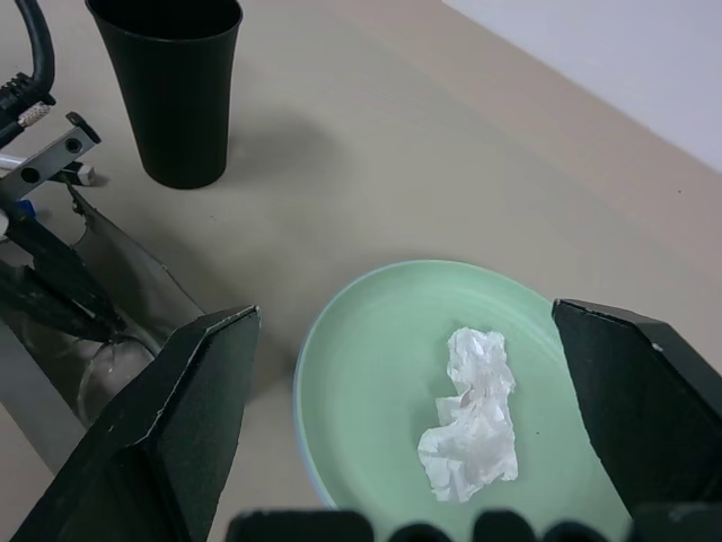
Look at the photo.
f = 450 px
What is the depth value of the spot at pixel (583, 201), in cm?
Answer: 42.1
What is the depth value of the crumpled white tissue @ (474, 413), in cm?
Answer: 24.3
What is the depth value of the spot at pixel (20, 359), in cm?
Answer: 19.9
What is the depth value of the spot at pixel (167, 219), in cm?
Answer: 29.4
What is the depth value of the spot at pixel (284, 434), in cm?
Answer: 23.1
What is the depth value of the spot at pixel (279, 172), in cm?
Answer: 34.4
